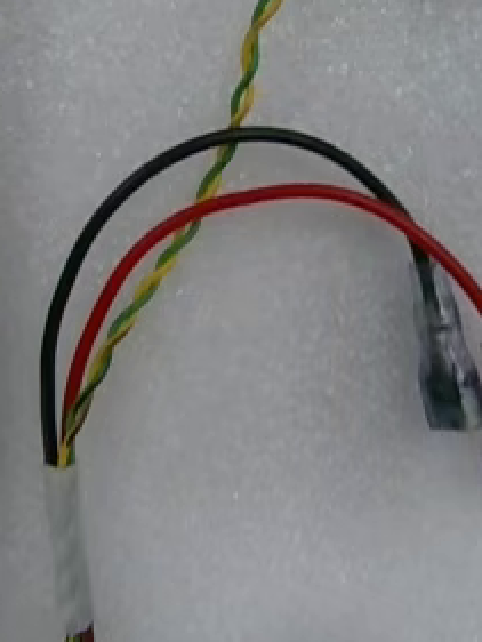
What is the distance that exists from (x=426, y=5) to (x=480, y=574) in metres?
0.078

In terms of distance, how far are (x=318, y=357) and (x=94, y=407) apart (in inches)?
1.23

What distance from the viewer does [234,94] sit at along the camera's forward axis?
11.5 cm

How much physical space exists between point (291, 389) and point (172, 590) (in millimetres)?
34

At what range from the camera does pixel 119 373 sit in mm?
122

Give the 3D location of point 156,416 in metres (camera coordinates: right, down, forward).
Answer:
(-0.012, 0.013, 0.124)

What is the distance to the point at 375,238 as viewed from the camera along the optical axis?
0.120 metres

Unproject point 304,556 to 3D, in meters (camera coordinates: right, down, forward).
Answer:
(0.009, 0.033, 0.128)

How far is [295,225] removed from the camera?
0.119 metres

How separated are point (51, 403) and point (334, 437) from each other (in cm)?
3.9

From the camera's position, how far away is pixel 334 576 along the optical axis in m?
0.129

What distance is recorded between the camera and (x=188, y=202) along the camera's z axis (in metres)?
0.118

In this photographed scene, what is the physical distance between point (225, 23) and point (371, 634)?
87mm

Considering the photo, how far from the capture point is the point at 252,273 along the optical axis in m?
0.120

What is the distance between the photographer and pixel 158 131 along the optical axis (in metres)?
0.116

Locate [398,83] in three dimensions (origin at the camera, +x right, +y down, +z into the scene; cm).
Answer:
(2.0, -3.1, 11.6)

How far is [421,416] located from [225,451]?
1.07 inches

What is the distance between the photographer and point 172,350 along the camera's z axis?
0.122 meters
